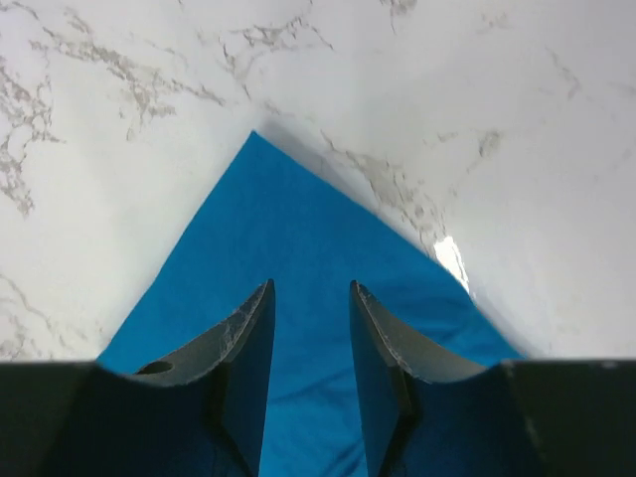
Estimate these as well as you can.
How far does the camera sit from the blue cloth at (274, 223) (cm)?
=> 19.8 cm.
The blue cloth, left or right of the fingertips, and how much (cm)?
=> 1.9 cm to the left.
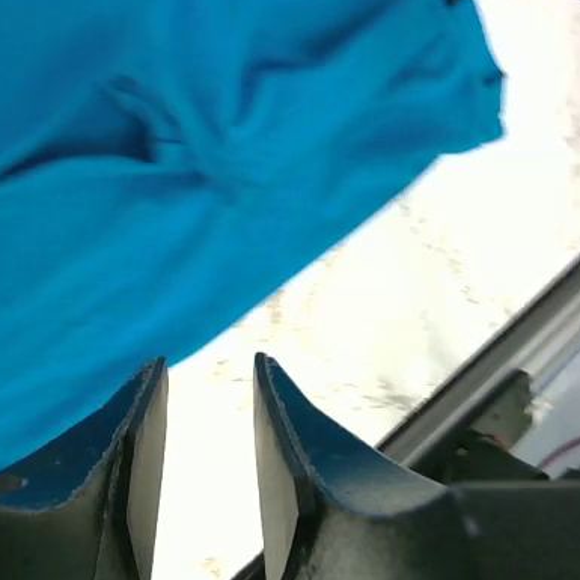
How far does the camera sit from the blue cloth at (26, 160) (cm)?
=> 23.4 cm.
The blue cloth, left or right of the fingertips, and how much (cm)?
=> 7.2 cm to the left.
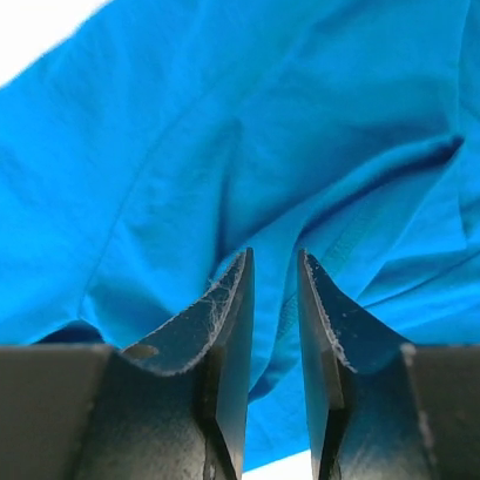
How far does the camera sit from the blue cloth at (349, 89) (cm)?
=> 17.5 cm.
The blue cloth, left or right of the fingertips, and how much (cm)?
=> 2.9 cm to the right.
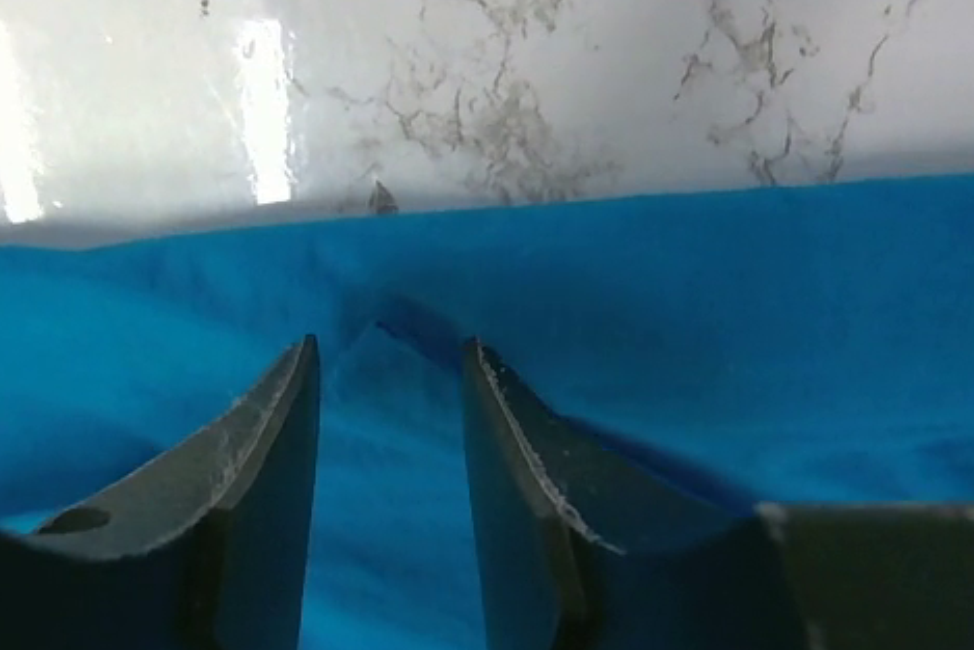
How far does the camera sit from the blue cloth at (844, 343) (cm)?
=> 13.9 cm.
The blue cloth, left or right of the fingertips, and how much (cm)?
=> 7.8 cm to the right.
